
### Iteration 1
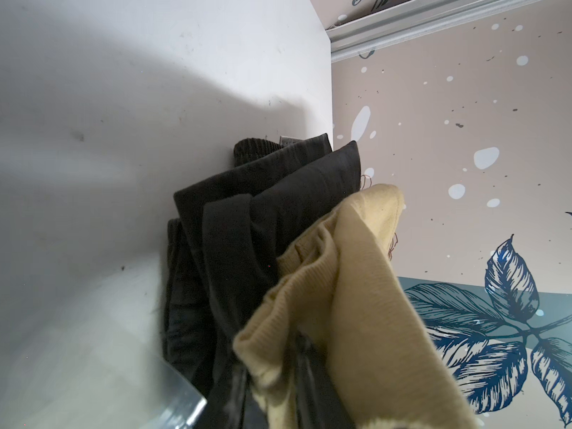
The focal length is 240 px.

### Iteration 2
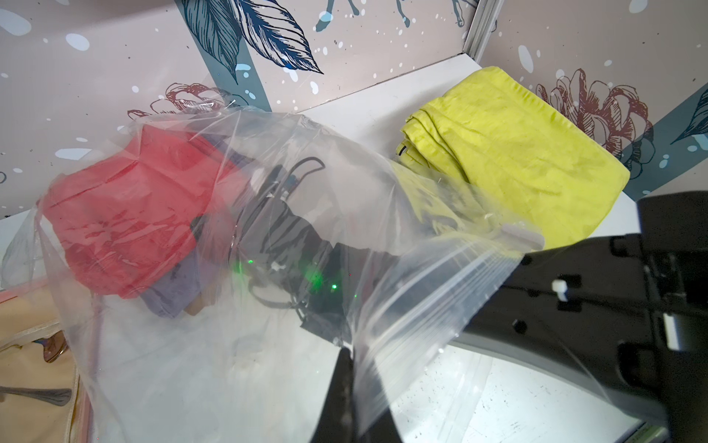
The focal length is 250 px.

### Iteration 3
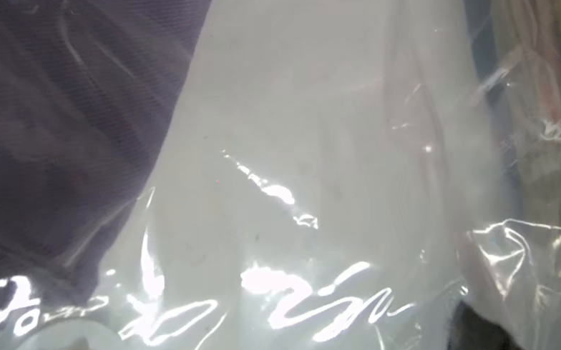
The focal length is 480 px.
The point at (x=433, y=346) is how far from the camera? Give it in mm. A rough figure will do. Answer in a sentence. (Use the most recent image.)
I'd estimate 324 mm.
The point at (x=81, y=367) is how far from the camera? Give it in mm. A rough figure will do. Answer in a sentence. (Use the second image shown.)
It's 347 mm away.
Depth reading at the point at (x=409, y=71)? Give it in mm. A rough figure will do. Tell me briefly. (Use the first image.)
433 mm or so.
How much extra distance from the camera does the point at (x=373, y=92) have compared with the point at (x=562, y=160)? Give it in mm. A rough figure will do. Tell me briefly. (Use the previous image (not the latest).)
by 252 mm
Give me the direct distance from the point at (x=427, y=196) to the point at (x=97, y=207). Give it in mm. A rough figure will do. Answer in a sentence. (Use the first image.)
They're about 479 mm apart.
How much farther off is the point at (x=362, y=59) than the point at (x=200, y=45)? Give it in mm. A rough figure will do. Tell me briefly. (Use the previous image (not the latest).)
Just about 160 mm.
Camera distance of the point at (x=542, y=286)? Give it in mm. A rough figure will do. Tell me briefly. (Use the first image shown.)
Depth: 396 mm.
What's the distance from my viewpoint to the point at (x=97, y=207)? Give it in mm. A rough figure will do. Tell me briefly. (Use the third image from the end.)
Looks like 92 mm.
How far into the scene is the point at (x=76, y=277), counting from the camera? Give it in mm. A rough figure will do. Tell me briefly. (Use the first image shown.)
86 mm.
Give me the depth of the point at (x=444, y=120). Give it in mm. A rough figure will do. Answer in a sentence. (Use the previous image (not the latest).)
I'd estimate 372 mm.
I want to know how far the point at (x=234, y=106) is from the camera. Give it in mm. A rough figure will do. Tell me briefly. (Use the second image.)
About 544 mm.
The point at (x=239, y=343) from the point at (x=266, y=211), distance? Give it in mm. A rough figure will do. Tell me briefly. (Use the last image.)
Roughly 55 mm.
